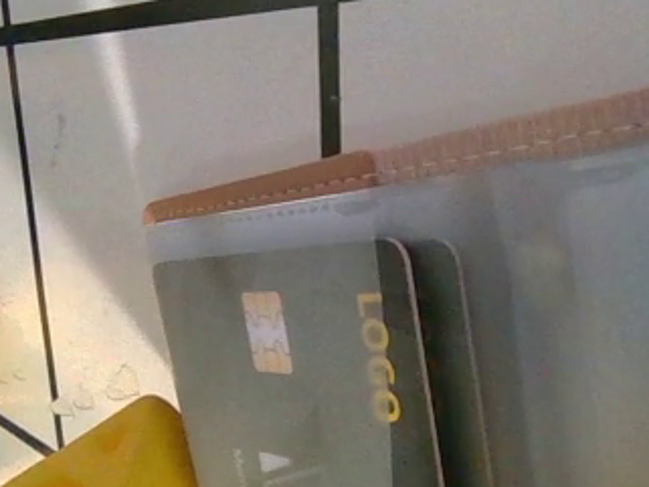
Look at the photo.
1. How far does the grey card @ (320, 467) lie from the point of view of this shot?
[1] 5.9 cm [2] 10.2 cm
[2]
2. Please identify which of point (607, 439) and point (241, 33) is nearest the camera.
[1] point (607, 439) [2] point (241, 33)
[1]
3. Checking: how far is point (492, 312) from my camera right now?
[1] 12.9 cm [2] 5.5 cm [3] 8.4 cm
[3]
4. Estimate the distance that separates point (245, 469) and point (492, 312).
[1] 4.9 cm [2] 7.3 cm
[1]
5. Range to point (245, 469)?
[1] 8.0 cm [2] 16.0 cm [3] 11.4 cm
[3]
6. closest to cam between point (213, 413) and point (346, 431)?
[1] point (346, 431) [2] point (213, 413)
[1]
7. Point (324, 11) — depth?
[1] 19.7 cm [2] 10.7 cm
[2]
